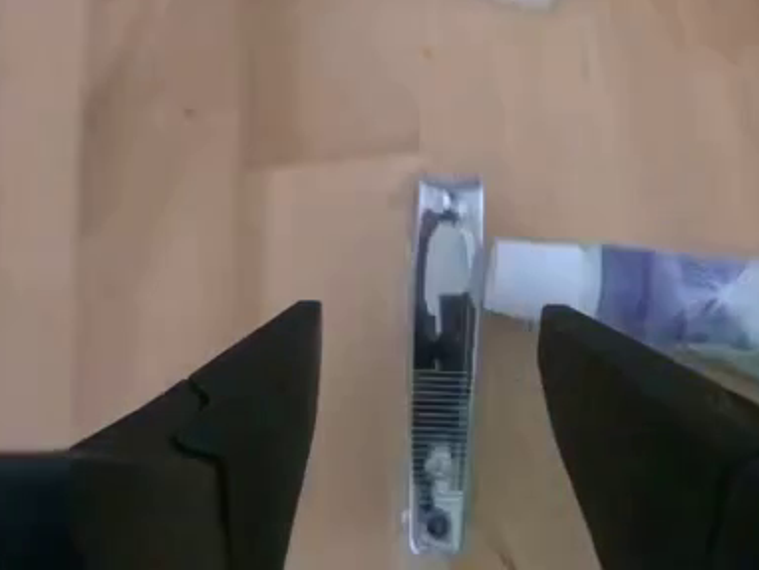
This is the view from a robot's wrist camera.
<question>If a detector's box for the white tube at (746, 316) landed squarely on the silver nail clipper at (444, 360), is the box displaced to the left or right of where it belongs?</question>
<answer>left</answer>
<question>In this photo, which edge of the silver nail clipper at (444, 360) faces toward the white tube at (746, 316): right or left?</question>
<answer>right</answer>
